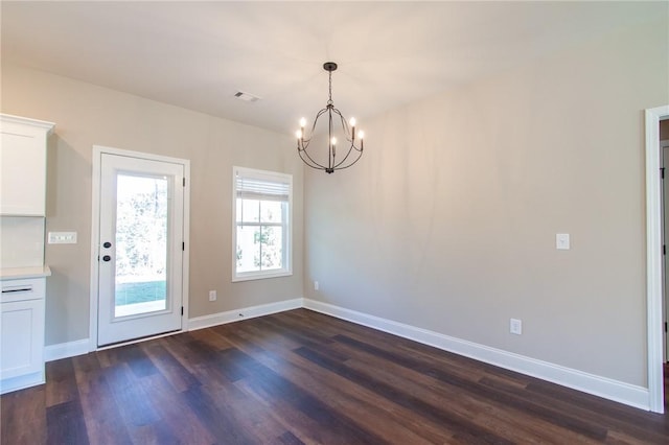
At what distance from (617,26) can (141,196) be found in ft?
15.5

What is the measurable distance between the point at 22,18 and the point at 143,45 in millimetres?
778

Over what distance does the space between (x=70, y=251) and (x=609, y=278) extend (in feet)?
16.1

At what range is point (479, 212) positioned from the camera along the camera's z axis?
3229 millimetres

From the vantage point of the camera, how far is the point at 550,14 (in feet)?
7.44

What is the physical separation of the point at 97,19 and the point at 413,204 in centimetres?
329

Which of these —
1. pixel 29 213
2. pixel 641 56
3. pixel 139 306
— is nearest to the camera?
pixel 641 56

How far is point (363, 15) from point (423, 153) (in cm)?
176

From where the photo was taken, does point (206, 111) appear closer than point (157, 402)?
No

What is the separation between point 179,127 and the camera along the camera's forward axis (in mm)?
4035

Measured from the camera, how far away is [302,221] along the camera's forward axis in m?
5.34

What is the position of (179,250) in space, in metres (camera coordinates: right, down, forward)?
(-1.93, 0.35, 3.99)

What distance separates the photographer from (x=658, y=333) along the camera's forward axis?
2.28m

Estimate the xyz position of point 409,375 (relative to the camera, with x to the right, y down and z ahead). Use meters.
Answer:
(0.67, 1.36, 2.85)

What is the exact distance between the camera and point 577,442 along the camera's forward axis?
197 centimetres

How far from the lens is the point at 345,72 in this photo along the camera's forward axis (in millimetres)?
3098

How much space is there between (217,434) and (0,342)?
6.38 ft

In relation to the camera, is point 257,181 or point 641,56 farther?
point 257,181

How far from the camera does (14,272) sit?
270 centimetres

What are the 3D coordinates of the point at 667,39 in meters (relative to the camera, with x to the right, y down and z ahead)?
(2.38, -1.31, 2.29)

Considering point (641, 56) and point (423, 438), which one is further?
point (641, 56)

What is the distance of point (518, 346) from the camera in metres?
2.94

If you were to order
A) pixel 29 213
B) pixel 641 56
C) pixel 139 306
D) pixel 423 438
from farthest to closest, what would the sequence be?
pixel 139 306, pixel 29 213, pixel 641 56, pixel 423 438
